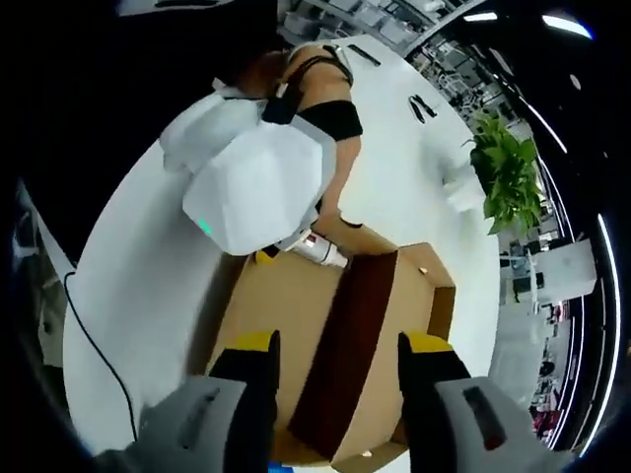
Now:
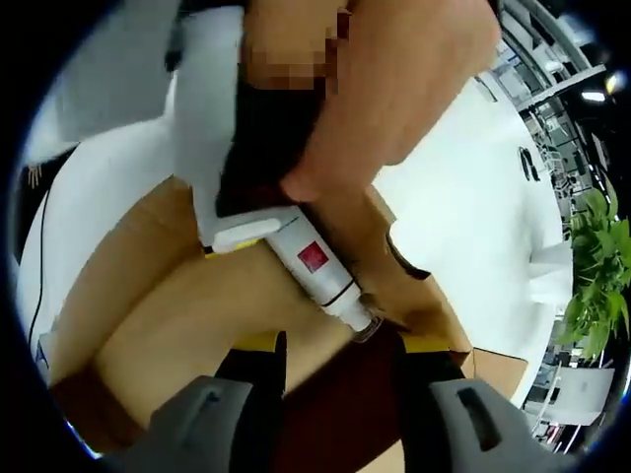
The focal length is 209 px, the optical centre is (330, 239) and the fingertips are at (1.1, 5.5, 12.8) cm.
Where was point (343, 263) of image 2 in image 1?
[323, 236]
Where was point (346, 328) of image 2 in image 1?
[337, 267]
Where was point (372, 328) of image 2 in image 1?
[350, 261]
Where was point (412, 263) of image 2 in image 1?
[354, 220]
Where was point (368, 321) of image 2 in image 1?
[346, 260]
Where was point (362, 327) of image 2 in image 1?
[344, 264]
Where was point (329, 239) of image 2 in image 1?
[313, 227]
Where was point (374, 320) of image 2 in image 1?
[348, 258]
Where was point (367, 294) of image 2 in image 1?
[339, 246]
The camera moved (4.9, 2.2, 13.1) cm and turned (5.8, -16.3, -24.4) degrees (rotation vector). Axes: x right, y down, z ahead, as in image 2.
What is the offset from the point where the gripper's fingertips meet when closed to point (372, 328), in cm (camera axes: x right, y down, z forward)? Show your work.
In image 1: (350, 261)
Lens distortion: too large to triangulate
Estimated depth: about 15.8 cm
Right of the camera: about 3.4 cm
Down from the camera: about 7.3 cm
From the fingertips = (right, down, depth) - fingertips = (3.4, 7.3, 15.8) - (1.1, 5.5, 12.8) = (2.3, 1.8, 3.0) cm
Would closing now pinch that exact spot? no
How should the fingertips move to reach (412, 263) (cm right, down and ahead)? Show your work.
In image 1: (354, 220)
Lens distortion: small
With the camera's turn undone = (354, 220) rotated by (-5.8, 16.3, 24.4) degrees = (418, 266)
Parallax in x = 418 - 412 = 6 px, too small to triangulate
Estimated depth: about 19.0 cm
Right of the camera: about 8.0 cm
Down from the camera: about 2.3 cm
From the fingertips = (right, down, depth) - fingertips = (8.0, 2.3, 19.0) - (1.1, 5.5, 12.8) = (6.9, -3.2, 6.2) cm
Would closing now pinch that exact spot? no
